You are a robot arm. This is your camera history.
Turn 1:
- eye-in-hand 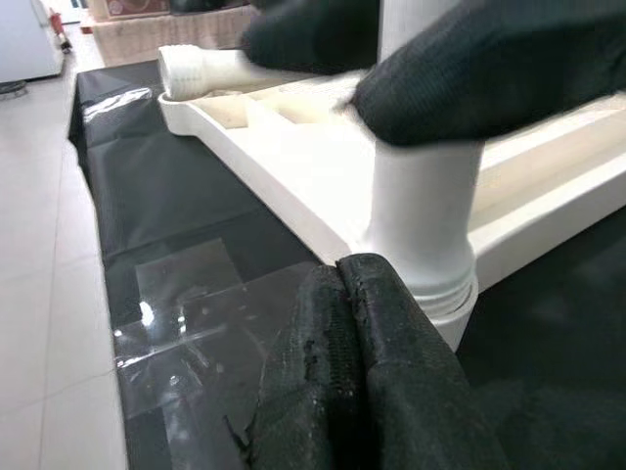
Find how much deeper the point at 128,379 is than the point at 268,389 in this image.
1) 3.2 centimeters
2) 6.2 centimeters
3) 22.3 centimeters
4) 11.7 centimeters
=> 4
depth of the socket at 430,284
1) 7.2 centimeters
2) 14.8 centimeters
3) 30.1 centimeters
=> 2
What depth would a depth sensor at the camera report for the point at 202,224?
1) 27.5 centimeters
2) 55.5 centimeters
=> 1
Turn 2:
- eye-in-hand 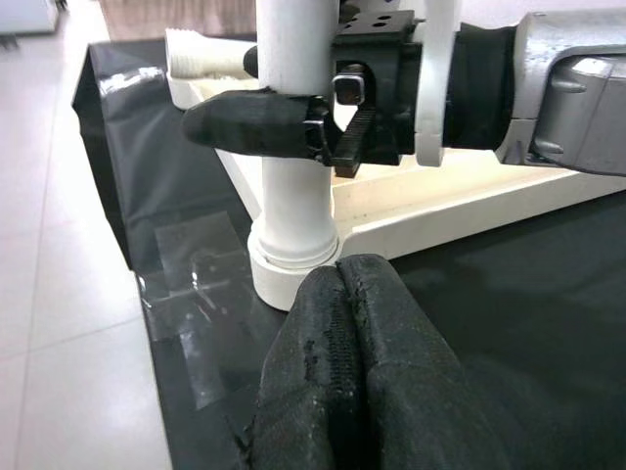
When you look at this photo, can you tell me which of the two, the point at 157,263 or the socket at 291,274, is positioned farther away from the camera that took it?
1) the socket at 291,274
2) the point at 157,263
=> 2
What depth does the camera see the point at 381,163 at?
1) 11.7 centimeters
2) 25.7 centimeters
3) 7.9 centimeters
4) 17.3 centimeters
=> 4
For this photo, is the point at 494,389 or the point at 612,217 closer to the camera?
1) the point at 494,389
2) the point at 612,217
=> 1
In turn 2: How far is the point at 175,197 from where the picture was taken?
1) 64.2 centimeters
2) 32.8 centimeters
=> 2
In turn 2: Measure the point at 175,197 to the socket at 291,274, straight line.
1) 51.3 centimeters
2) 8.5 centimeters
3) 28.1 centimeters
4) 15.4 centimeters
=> 4
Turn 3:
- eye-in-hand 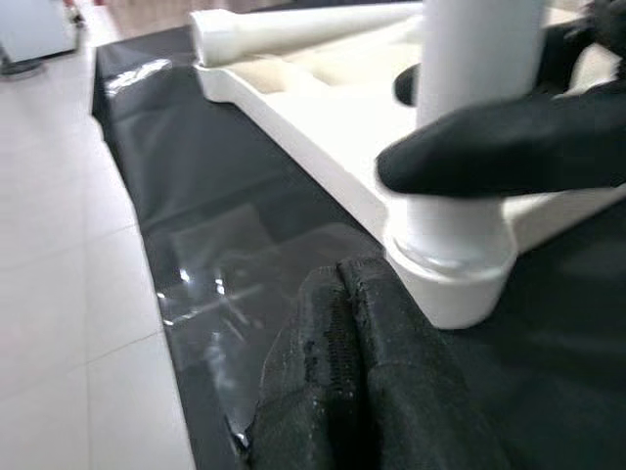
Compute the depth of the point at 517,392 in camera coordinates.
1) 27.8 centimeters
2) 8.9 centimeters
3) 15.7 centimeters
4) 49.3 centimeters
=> 3
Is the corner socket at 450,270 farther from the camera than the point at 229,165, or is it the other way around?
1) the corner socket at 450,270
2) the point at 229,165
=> 2
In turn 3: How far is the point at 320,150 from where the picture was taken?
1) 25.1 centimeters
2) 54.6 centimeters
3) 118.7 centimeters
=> 1
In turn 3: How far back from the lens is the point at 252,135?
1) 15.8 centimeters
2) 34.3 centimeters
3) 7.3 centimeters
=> 2
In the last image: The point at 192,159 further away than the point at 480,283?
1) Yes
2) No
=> 1
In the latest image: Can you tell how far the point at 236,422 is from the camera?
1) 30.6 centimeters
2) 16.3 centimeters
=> 2
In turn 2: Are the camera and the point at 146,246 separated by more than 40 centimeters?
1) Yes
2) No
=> 2
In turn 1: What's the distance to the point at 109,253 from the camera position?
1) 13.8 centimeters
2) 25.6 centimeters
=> 2
